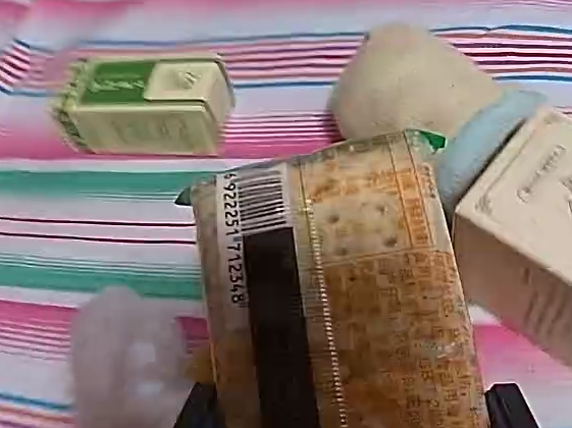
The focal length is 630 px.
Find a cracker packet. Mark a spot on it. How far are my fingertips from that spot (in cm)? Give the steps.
Where the fingertips would meet: at (358, 406), depth: about 12.9 cm
Cracker packet: at (356, 393), depth: about 10.4 cm
Forward = object depth - fingertip depth = 10.4 - 12.9 = -2.5 cm
Right of the fingertips: about -0.1 cm
Down from the fingertips: about -0.9 cm
Total distance = sqrt(forward^2 + right^2 + down^2) = sqrt((-2.5)^2 + (-0.1)^2 + (-0.9)^2) = 2.7 cm
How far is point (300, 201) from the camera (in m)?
0.121
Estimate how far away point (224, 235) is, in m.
0.121
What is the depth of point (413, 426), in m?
0.101
